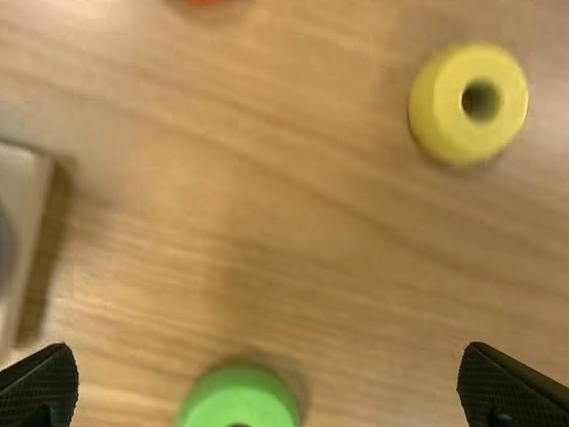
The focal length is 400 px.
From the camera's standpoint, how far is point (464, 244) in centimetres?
19.3

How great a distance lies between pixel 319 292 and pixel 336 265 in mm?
14

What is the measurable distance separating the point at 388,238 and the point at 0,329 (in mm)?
164

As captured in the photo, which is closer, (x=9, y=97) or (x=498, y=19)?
(x=9, y=97)

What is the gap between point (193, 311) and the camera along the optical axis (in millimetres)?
171

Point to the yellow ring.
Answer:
[467, 103]

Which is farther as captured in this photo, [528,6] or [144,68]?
[528,6]

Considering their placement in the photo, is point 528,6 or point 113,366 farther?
point 528,6

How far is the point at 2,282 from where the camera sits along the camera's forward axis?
0.14 m

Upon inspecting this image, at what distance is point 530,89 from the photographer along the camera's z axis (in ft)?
0.63

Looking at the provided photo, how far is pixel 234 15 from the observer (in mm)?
164

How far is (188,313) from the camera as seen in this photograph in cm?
17.1

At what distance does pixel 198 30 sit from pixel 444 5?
0.359ft

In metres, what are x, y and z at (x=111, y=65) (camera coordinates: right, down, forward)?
(-0.069, -0.060, 0.156)

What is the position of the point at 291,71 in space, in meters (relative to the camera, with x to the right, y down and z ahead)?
(0.003, -0.060, 0.170)

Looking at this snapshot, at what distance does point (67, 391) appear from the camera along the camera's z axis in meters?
0.09

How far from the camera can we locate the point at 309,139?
0.17 meters

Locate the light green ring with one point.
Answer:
(238, 422)

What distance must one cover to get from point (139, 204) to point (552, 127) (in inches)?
7.69
